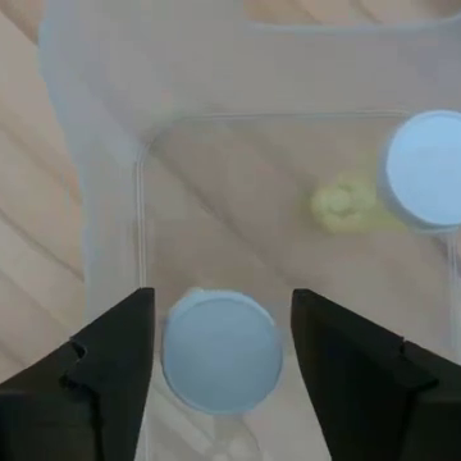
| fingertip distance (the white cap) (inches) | 0.9 |
